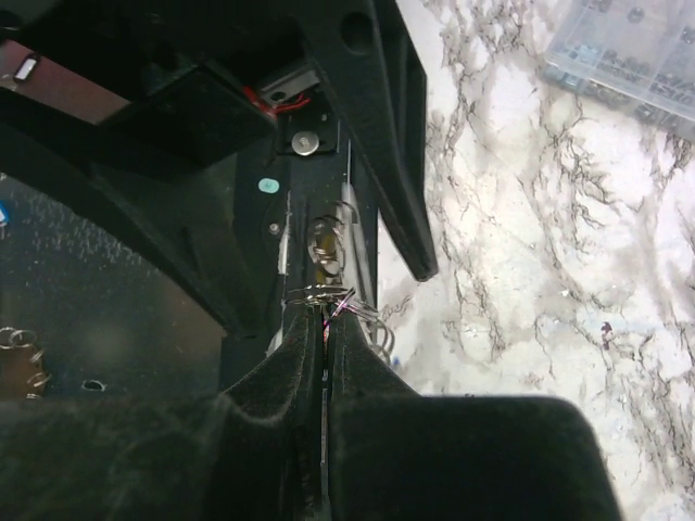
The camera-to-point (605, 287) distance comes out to 15.4 in.
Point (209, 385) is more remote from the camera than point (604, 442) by 2.2 in.
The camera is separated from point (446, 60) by 18.7 in.
